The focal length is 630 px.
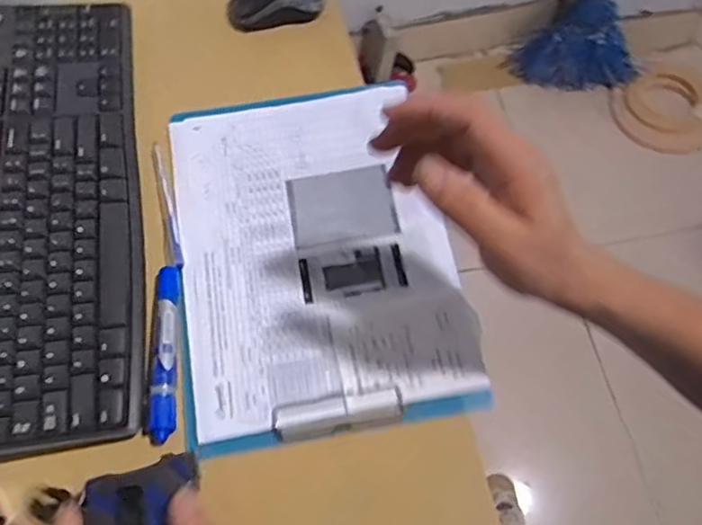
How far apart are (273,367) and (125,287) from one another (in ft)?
0.436

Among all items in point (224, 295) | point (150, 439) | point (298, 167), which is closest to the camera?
point (150, 439)

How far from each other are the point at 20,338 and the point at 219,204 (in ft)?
0.614

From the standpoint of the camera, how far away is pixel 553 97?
6.693ft

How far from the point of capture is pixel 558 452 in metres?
1.954

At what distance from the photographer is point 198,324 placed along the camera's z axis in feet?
1.616

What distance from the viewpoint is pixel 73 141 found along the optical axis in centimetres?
54.7

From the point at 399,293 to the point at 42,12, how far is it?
450mm

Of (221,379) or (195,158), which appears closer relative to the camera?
(221,379)

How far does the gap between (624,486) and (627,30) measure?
138.9 centimetres

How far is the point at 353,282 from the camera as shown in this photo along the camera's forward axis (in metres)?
0.509

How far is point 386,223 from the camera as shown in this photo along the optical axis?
0.530 metres

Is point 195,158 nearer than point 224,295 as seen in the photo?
No

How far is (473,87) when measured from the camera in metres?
2.082

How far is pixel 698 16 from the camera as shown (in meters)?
2.074

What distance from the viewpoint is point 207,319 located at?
49.5cm

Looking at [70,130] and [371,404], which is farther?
[70,130]

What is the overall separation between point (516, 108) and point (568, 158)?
327mm

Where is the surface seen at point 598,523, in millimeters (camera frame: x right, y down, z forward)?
(762, 806, 1930)

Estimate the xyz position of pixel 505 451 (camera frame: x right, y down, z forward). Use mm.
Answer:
(510, 625, 2066)

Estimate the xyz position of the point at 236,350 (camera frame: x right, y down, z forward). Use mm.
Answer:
(-89, 68, 484)

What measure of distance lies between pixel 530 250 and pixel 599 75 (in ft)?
6.074

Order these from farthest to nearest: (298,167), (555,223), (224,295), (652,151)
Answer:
(652,151) → (298,167) → (224,295) → (555,223)
